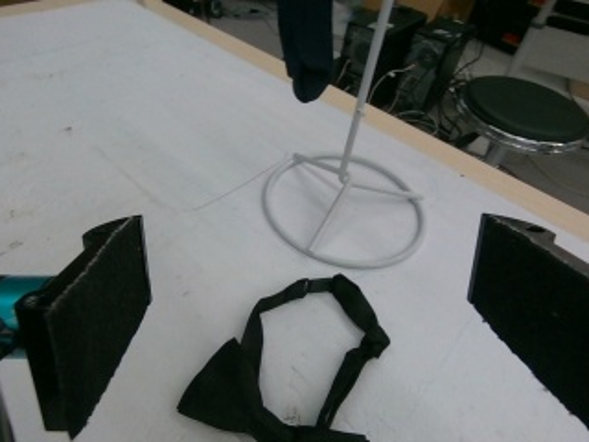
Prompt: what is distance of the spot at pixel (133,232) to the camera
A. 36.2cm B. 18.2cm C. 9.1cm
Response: C

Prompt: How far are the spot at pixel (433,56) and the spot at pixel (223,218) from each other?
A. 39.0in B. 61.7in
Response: B

